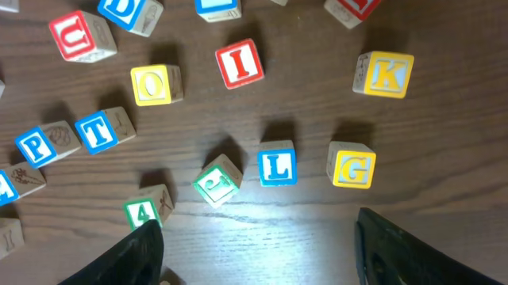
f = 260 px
Q1. If a laser dot intended for the yellow cube at (383, 67) fell on the red-faced cube at (239, 62), would the dot be off to the right or left of where it should be?
(A) right
(B) left
A1. B

Q2. Viewed from the camera, which direction does the red-faced cube at (239, 62) move if it trades places with the yellow-framed cube at (352, 157): left or right?
(A) left
(B) right
A2. B

Q3. For 'the gripper does not have the yellow cube at (383, 67) on its ___ side' to be inaccurate in the camera view, which word goes in the blank, right or left?
(A) right
(B) left
A3. A

